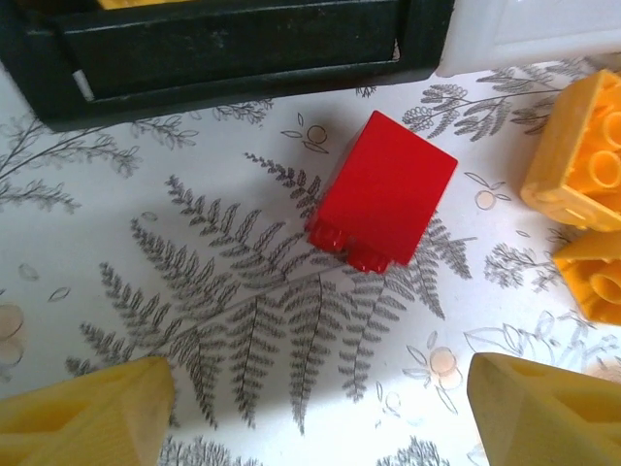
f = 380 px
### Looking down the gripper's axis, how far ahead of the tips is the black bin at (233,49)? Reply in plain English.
Projected onto the approach axis, the distance from the fingertips to the black bin at (233,49) comes to 0.045 m.

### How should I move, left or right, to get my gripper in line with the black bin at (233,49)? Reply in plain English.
Compared with the jaws, the black bin at (233,49) is off to the left.

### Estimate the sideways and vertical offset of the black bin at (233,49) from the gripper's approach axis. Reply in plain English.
To center the black bin at (233,49) on the tool axis, the gripper moves 0.024 m left and 0.072 m up.

